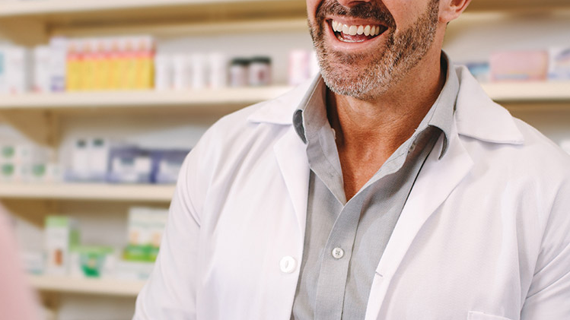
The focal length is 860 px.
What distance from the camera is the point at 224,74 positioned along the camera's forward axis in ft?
9.75

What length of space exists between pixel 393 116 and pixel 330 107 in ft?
0.50

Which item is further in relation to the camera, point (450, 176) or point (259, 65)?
point (259, 65)

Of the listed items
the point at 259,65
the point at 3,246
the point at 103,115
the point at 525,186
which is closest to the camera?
the point at 3,246

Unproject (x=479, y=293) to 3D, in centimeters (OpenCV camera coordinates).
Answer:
(33, 22, 144)

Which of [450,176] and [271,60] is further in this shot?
[271,60]

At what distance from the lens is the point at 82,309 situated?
11.4 feet

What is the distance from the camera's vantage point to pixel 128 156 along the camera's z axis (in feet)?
10.1

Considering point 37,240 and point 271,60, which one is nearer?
point 271,60

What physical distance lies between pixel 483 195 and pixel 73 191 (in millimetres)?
1911

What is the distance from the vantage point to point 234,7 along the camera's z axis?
3.14 m

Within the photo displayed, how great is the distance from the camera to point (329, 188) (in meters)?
1.58

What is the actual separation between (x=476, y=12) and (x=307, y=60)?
2.02 ft

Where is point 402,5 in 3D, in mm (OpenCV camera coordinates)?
(220, -290, 1622)

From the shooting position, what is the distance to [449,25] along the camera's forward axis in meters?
2.93

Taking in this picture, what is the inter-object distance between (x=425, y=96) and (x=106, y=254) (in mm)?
1765

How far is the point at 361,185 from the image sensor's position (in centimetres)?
165

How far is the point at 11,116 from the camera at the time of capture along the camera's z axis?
329cm

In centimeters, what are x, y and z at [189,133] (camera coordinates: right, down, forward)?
(-37, -10, 332)

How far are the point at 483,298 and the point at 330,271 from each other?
0.26 meters

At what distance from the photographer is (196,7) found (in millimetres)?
3227

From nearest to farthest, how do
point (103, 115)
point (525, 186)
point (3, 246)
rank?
1. point (3, 246)
2. point (525, 186)
3. point (103, 115)

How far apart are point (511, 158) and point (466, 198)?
0.11 m
